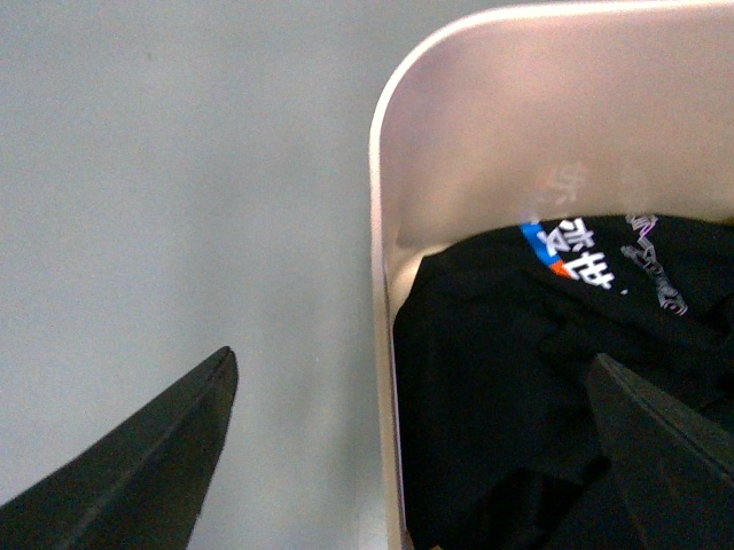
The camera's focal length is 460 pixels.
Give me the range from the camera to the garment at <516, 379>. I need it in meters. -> About 0.298 m from the camera.
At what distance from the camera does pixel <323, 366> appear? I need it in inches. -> It's about 13.8 in away.
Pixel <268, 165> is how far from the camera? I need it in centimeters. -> Maybe 40.4 cm.
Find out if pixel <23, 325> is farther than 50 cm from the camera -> nope
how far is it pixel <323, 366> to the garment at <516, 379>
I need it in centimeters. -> Estimated: 14.1 cm.
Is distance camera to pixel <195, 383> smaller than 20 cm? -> yep
